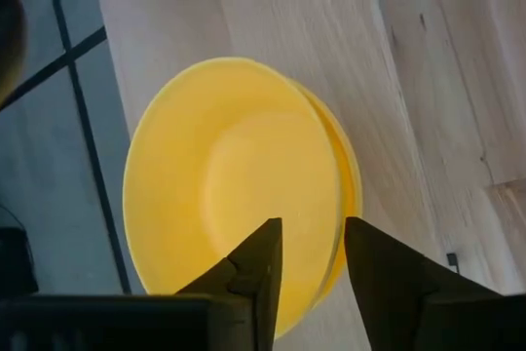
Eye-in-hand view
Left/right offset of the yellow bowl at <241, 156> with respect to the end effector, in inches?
left by 1.4 inches
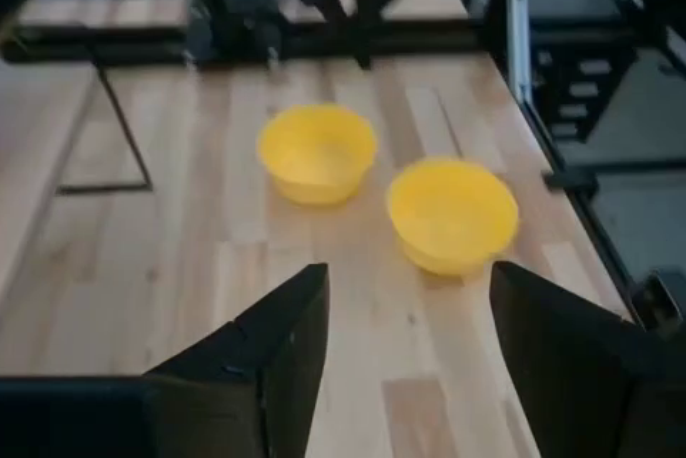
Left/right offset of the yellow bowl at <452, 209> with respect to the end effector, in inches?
right by 2.8 inches
